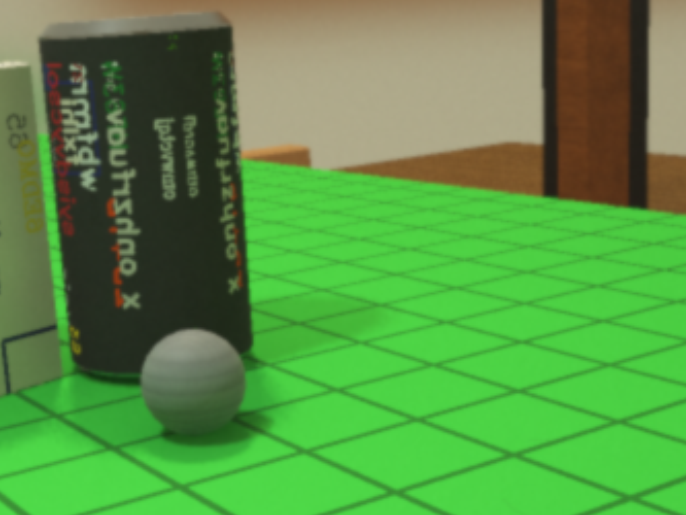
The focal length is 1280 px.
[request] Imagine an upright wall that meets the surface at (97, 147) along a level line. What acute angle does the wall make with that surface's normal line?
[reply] 90 degrees
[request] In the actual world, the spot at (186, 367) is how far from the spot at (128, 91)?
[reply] 9.9 centimetres
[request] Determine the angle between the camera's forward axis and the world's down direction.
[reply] 79 degrees
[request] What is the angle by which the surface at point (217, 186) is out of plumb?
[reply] 0 degrees
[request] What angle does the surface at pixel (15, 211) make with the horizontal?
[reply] 90 degrees
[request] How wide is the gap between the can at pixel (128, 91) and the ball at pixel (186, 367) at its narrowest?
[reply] 3.5 centimetres
